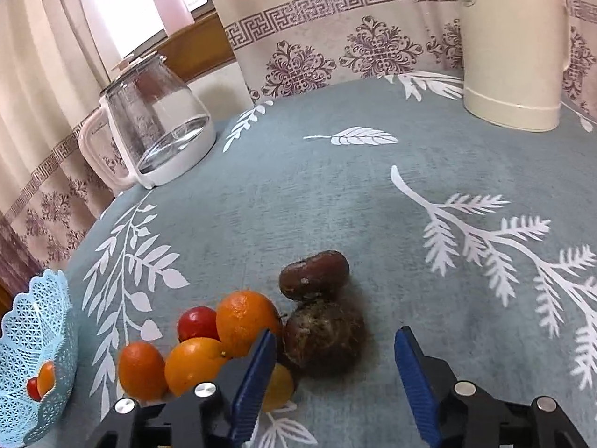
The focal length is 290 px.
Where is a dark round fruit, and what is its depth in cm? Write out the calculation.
Pixel: (323, 334)
Edges: (284, 330), (361, 348)
Size in the image = sqrt((361 - 284)^2 + (348 - 330)^2) = 79 px
True size: about 3.9 cm
Distance = focal length * true size / size in the image = 290 * 3.9 / 79 = 14.3 cm
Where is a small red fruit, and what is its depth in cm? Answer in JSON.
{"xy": [196, 322], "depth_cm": 15.8}
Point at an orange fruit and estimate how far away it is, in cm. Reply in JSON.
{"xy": [243, 313], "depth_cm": 13.9}
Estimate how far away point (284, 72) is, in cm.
43.3
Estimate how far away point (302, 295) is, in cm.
15.0
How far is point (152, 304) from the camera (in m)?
0.208
